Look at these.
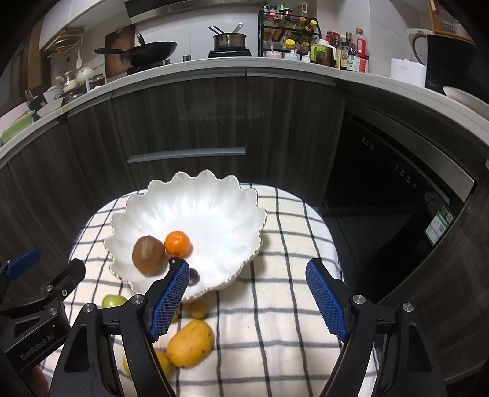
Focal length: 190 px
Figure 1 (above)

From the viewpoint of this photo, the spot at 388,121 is 0.38 m away.
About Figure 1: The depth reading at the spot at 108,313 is 0.06 m.
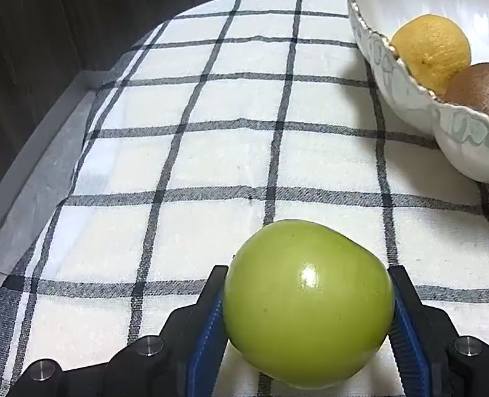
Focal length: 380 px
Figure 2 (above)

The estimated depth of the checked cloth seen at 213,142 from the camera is 0.22 m.
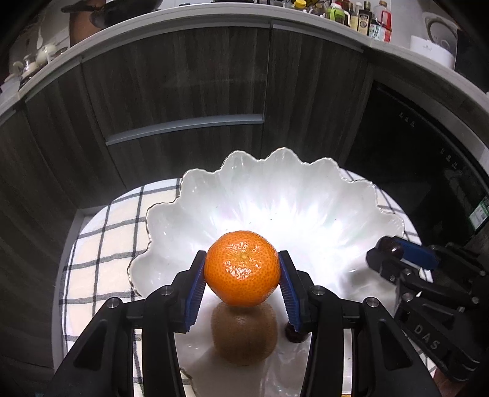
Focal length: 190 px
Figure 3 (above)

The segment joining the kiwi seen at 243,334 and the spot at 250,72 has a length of 0.62 m.
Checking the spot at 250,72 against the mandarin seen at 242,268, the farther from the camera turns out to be the spot at 250,72.
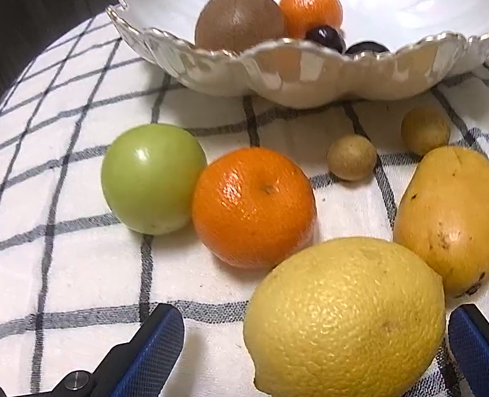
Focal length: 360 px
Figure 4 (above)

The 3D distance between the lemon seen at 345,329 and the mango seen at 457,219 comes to 0.06 m.
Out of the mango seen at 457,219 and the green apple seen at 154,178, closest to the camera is the mango.
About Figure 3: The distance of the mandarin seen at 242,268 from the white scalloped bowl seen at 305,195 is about 0.18 m.
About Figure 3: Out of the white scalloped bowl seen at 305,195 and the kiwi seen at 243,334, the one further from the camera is the white scalloped bowl.
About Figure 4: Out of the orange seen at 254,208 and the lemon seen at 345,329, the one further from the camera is the orange.
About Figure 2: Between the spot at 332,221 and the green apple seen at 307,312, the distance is 0.11 m.
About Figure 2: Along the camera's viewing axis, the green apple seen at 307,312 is 0.08 m out.
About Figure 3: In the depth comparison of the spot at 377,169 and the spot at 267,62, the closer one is the spot at 267,62.
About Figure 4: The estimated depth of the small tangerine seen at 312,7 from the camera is 0.21 m.
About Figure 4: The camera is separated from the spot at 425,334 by 0.08 m.
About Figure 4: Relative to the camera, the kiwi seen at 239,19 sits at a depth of 0.18 m.
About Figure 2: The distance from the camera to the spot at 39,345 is 0.15 m.
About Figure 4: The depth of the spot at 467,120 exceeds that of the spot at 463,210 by 0.07 m.
